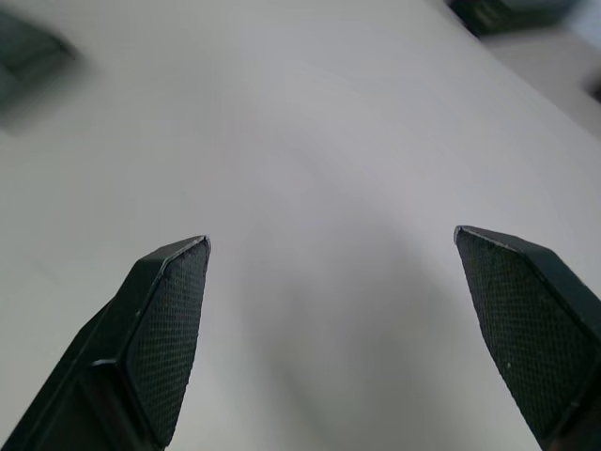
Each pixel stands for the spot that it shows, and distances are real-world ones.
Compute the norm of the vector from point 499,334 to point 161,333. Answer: Around 70mm
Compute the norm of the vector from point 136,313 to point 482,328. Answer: Around 77mm
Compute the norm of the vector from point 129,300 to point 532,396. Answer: Around 76mm
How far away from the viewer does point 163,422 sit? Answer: Around 68mm
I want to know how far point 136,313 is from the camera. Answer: Around 62mm
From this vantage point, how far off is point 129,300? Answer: Around 64mm
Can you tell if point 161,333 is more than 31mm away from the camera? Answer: Yes
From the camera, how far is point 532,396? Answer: Around 68mm
